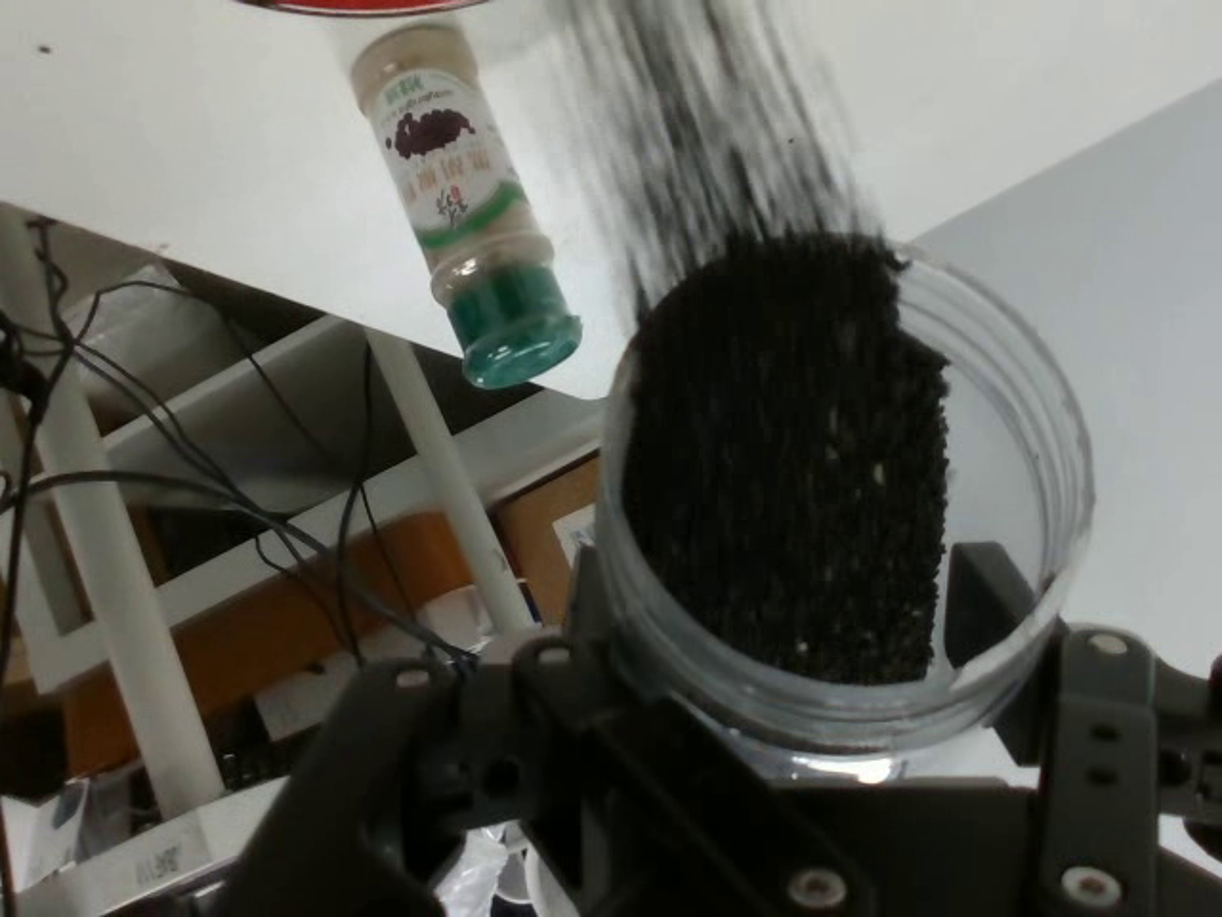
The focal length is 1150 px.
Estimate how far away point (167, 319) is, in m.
1.474
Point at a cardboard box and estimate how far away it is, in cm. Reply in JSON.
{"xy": [545, 524], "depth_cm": 136.0}
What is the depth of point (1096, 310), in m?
0.769
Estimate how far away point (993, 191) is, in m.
0.753
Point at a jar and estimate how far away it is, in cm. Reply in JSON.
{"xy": [485, 249], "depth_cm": 32.8}
